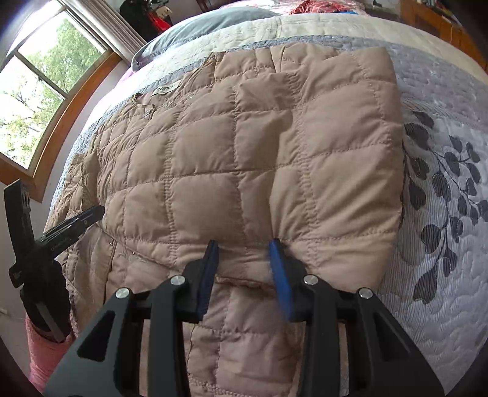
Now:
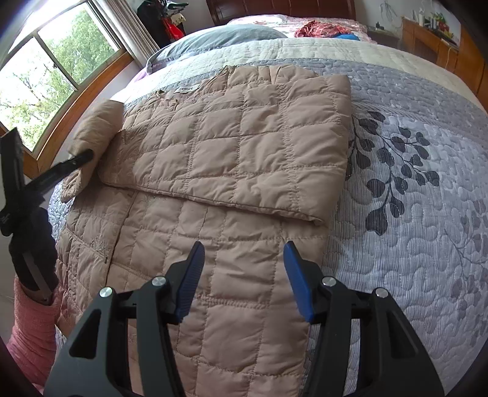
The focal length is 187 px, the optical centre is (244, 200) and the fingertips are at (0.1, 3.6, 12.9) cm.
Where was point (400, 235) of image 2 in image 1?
[446, 298]
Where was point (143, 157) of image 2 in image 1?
[115, 199]
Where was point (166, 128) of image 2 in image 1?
[131, 153]
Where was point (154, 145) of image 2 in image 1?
[122, 181]
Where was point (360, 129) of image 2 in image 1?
[408, 141]
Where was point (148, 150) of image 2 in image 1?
[117, 188]
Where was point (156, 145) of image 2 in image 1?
[123, 181]
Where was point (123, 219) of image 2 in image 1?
[106, 273]
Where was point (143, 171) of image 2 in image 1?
[115, 221]
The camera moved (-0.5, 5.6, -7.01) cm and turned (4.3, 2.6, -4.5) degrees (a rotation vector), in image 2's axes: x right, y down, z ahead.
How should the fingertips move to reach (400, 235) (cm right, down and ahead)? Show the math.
Same point in image 1: (446, 298)
Lens distortion: too large to triangulate
Estimated depth ≈ 12.8 cm
Right of the camera ≈ 14.7 cm
Down from the camera ≈ 3.3 cm
From the fingertips = (right, down, depth) - fingertips = (14.7, 3.3, 12.8) - (0.1, 3.6, 12.9) = (14.6, -0.3, -0.1) cm
Would the fingertips close on that exact spot? no
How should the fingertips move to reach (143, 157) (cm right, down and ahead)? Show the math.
Same point in image 1: (115, 199)
Lens distortion: too large to triangulate
Estimated depth ≈ 22.4 cm
Right of the camera ≈ -13.7 cm
Down from the camera ≈ -5.8 cm
From the fingertips = (right, down, depth) - fingertips = (-13.7, -5.8, 22.4) - (0.1, 3.6, 12.9) = (-13.8, -9.4, 9.5) cm
Would the fingertips close on that exact spot? no
